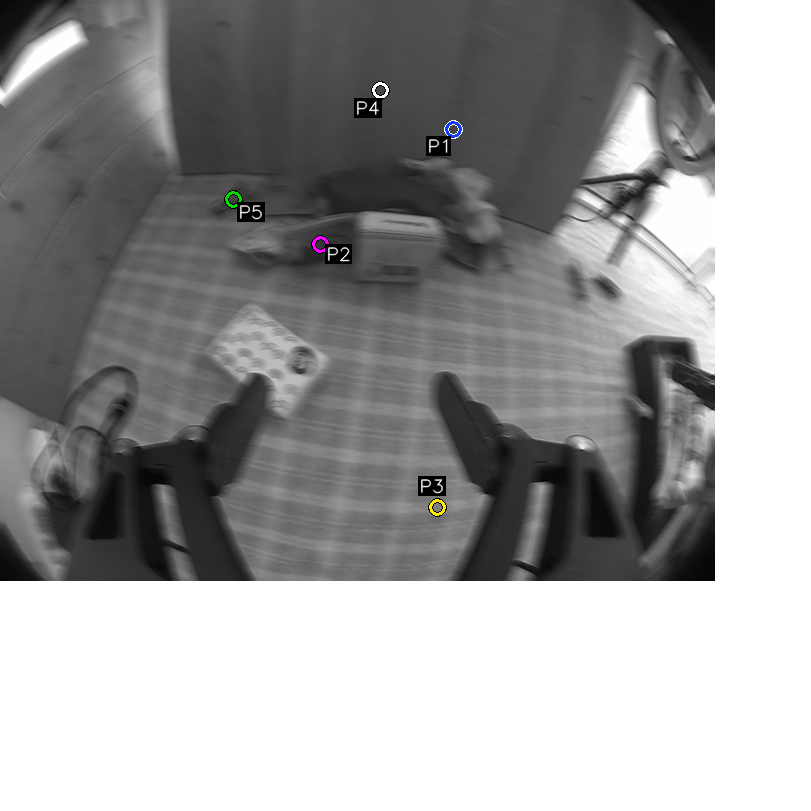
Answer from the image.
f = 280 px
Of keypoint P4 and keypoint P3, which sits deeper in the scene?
Keypoint P4

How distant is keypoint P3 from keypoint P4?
37.8 centimeters

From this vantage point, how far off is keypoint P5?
26.7 centimeters

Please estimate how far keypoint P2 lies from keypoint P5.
13.3 centimeters

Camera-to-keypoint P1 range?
23.6 centimeters

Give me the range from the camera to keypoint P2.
22.0 centimeters

